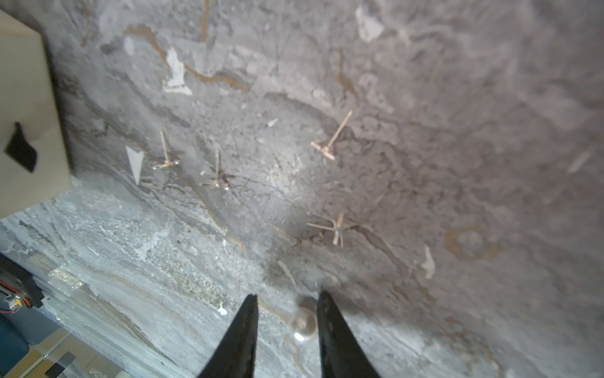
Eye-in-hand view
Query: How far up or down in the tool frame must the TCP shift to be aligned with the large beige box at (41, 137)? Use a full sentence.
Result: The gripper's vertical error to the large beige box at (41, 137), expressed in its own frame, is 6.4 cm up.
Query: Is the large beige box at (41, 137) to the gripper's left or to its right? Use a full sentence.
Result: To bring the tool in line with the large beige box at (41, 137), nudge it left.
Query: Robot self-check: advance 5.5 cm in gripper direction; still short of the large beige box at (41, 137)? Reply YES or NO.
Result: NO
